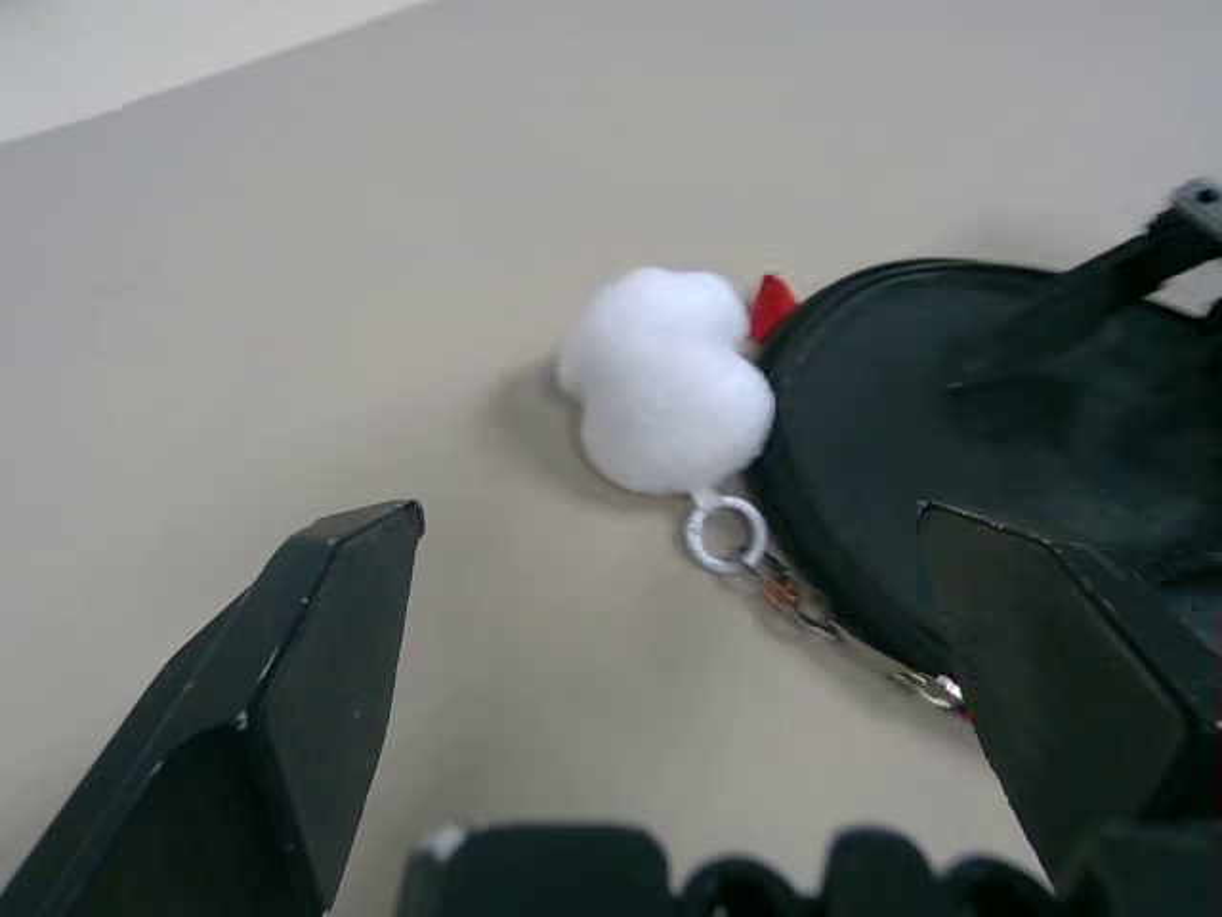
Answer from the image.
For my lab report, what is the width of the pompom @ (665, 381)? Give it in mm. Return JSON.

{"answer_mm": 47}

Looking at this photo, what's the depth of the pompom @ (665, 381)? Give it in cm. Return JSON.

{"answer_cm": 19.1}

